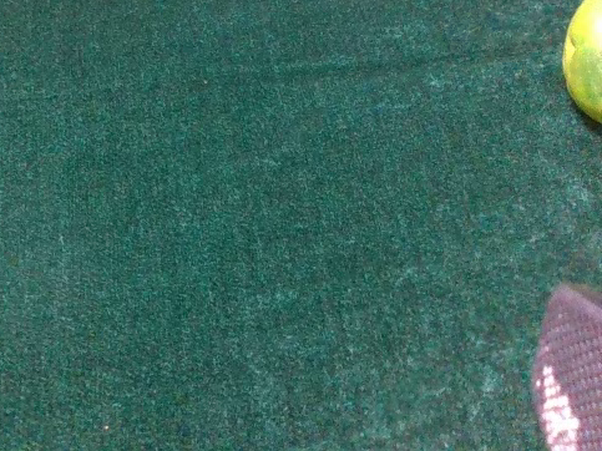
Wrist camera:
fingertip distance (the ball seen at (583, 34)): 36.3 centimetres
